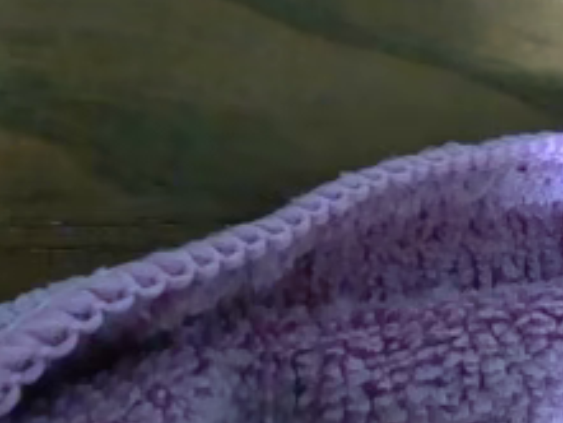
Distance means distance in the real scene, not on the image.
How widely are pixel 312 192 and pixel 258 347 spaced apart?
0.063ft

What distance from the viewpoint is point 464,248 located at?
99 millimetres

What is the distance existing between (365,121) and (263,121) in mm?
13

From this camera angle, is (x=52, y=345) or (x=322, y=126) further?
(x=322, y=126)

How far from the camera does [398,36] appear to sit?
0.101 meters

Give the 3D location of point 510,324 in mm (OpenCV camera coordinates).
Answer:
(26, 13, 93)

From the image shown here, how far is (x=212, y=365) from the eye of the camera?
0.277 feet

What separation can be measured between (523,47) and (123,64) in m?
0.052

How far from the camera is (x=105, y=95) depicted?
0.292 ft

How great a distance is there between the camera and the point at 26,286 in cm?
8.7

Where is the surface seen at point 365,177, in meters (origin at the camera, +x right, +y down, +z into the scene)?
(0.010, -0.004, 0.096)

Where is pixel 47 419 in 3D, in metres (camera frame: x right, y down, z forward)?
(-0.022, 0.019, 0.078)

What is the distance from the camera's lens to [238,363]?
8.5cm

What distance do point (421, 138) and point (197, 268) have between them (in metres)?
0.035

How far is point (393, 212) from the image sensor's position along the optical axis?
0.095m

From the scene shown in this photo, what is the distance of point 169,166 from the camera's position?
92 millimetres

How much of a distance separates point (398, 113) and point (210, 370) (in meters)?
0.039

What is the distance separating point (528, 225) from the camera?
102mm
